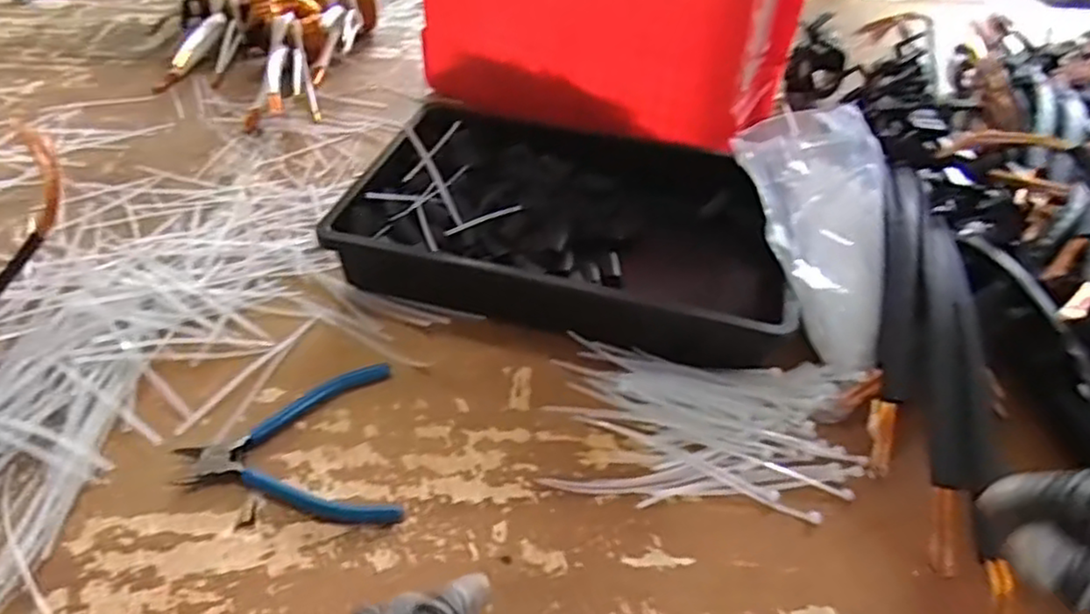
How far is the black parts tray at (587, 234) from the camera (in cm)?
61.6
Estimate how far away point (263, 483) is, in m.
0.453
